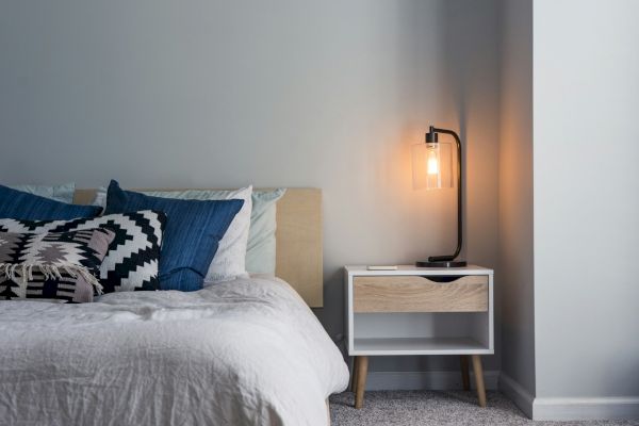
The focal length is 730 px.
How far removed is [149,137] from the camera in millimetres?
3273

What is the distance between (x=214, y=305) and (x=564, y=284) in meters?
1.43

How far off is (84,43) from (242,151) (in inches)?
33.5

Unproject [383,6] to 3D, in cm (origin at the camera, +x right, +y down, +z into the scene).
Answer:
(29, -92, 328)

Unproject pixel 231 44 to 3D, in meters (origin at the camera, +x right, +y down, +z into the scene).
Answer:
(-0.39, -0.75, 3.27)

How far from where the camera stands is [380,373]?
3.28 metres

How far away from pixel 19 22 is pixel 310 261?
5.49 feet

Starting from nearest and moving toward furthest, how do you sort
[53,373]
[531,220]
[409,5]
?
[53,373] < [531,220] < [409,5]

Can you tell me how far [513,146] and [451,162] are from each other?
0.92ft

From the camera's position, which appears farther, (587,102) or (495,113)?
(495,113)

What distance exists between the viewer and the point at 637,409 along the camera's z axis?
2717 mm

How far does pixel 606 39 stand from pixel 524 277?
95cm

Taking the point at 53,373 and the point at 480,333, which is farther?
the point at 480,333

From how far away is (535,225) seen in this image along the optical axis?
2.75 meters

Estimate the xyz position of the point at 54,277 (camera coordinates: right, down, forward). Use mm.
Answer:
(-794, 193, 2201)

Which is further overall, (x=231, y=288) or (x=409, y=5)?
(x=409, y=5)

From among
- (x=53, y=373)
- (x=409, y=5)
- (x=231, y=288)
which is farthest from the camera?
(x=409, y=5)

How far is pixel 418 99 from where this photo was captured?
3281mm

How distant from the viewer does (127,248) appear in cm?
245

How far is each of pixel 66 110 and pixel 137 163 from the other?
40cm

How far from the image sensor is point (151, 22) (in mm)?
3266

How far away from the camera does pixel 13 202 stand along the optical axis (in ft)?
9.25

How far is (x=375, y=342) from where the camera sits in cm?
311
